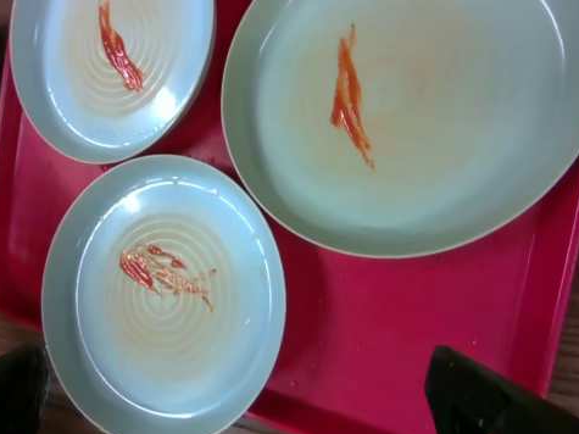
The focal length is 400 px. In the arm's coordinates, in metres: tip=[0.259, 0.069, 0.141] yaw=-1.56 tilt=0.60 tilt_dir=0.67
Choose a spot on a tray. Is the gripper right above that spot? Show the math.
Tray: at (474, 299)
Spot straight below the gripper: (336, 285)
Offset right in the picture ≈ 0.070 m
Offset up in the picture ≈ -0.003 m
Picture right, in the arm's axes = (cos(yaw), sin(yaw)) = (cos(-1.56), sin(-1.56)) = (0.011, -1.000)
Picture up, in the arm's axes = (-sin(yaw), cos(yaw)) = (1.000, 0.011)
Move = offset right * picture right + offset up * picture up = 0.070 * (0.011, -1.000) + (-0.003) * (1.000, 0.011) = (-0.002, -0.070) m
New position = tip + move = (0.259, 0.069) + (-0.002, -0.070) = (0.257, -0.001) m
Distance to move = sqrt((-0.002)^2 + (-0.070)^2) = 0.070 m
Lined up (within 0.02 m)? 0.070 >= 0.02, so no
